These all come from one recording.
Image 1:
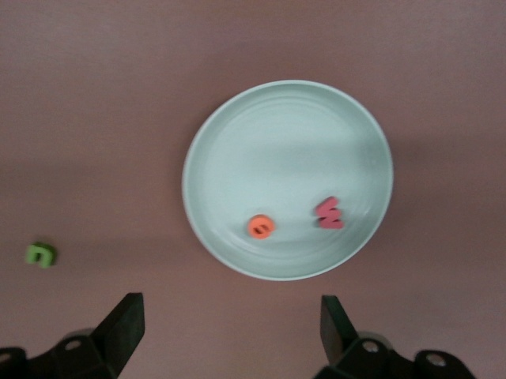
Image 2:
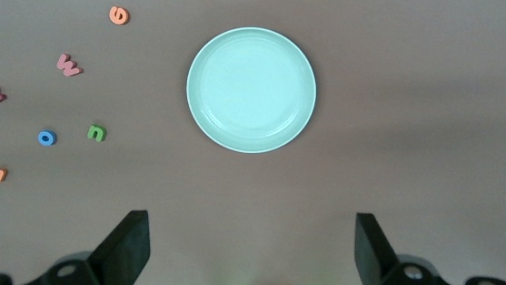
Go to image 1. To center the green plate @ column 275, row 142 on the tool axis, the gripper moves 1.3 in to the right and 3.6 in up.
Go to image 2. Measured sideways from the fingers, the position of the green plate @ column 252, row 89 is 1.1 in to the left.
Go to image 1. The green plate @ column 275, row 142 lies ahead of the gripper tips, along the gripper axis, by 5.7 in.
